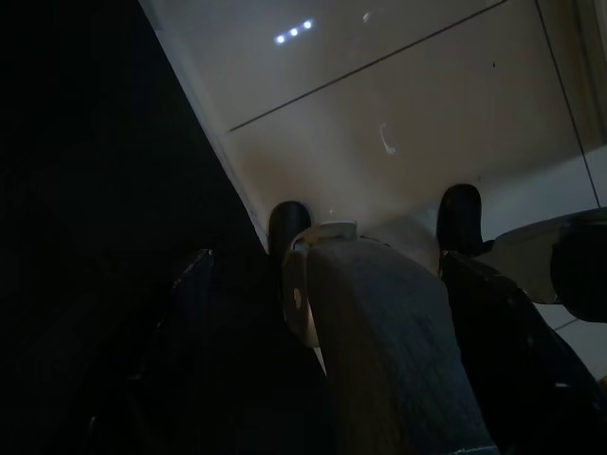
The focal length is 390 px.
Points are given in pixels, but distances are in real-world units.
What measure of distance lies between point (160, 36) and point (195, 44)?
4.7cm

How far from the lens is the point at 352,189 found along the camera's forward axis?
616 millimetres

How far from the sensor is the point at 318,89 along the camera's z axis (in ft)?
1.926

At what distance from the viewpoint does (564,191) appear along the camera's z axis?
26.39 inches

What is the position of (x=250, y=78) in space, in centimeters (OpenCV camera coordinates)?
(-8.1, -21.4, 56.3)

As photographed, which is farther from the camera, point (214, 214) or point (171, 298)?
point (214, 214)

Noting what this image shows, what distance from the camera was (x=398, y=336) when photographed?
13.6 centimetres

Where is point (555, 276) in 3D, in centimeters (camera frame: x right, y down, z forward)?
(23.0, 4.8, 35.5)

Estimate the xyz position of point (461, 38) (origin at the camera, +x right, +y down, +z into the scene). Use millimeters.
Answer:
(244, -295, 608)

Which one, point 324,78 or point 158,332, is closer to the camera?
point 158,332

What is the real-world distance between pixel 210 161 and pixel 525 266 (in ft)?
1.404

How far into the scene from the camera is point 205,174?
1.855 feet

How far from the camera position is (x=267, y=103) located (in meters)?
0.572

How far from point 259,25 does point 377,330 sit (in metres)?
0.538

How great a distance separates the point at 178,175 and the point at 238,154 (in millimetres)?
91

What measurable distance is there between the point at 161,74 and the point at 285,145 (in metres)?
0.197

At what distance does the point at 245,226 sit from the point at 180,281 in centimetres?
50.5

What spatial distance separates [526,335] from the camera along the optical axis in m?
0.074

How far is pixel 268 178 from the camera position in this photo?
0.592 m

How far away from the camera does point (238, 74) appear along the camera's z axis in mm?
559
